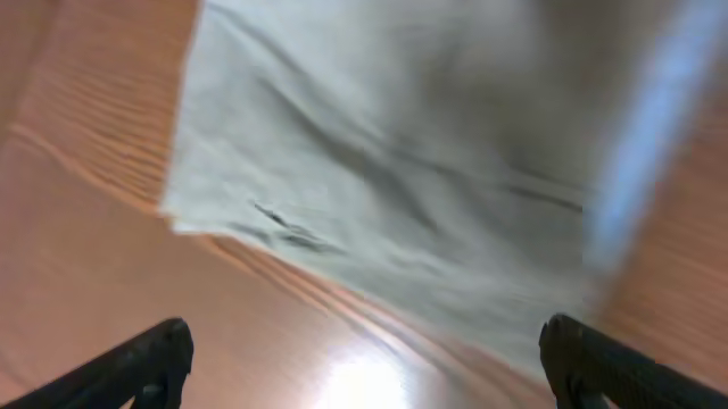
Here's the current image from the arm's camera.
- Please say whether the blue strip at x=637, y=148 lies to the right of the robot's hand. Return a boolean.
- true
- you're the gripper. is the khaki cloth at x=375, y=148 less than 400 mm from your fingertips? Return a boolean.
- true
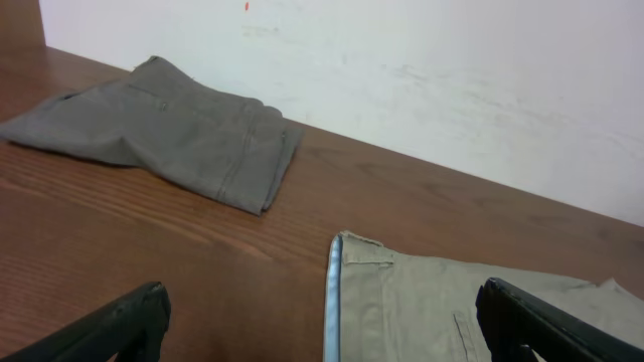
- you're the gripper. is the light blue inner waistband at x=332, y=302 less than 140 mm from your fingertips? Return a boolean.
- false
